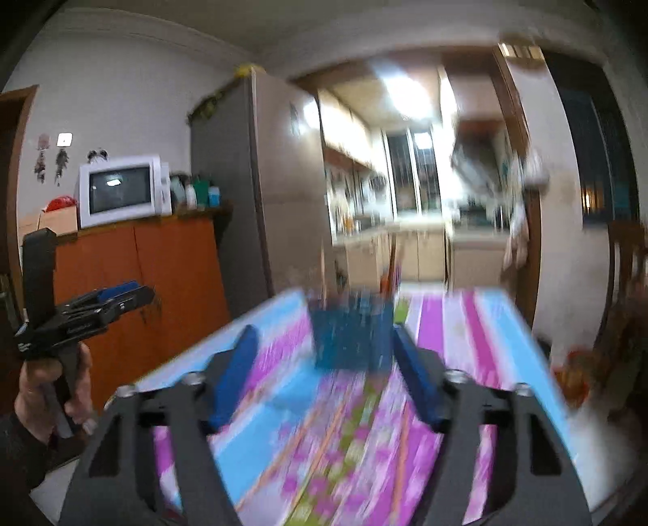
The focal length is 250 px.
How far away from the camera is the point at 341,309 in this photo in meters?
0.379

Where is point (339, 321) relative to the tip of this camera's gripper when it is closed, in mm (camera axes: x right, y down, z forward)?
(22, 49, 257)

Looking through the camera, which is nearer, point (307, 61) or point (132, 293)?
point (132, 293)

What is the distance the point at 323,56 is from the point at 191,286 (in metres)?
1.754

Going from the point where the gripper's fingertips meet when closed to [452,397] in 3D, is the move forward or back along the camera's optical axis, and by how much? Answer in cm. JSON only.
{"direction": "back", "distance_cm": 5.5}

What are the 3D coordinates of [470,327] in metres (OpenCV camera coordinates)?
(0.337, 0.140, 0.494)

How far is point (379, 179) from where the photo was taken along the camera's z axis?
3.441m

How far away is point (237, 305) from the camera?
4.091 feet

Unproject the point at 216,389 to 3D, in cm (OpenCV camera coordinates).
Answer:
(-4.0, 4.4, 7.7)

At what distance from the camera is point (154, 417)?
0.200 feet

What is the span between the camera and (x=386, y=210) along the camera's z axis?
3523mm

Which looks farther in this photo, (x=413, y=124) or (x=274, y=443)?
(x=413, y=124)

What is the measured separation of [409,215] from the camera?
3.525 metres

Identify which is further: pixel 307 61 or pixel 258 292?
pixel 307 61

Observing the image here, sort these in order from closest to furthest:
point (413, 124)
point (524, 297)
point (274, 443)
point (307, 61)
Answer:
point (274, 443), point (524, 297), point (307, 61), point (413, 124)

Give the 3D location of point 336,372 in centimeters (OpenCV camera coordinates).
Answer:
(2.1, 18.9, 42.0)

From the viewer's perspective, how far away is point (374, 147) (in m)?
3.363

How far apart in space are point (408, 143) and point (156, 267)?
3603 millimetres

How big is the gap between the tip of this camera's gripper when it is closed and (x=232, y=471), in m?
0.261

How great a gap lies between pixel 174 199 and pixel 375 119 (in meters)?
3.038

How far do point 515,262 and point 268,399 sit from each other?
154.2 centimetres

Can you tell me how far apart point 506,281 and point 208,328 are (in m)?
1.861

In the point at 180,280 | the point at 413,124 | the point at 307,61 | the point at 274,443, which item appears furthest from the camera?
the point at 413,124

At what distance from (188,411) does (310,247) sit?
49.85 inches

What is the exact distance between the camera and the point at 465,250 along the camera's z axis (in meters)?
1.502

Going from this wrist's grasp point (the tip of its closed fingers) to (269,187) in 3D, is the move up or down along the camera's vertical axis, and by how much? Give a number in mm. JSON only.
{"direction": "up", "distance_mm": 390}

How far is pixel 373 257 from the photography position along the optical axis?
216.9 cm
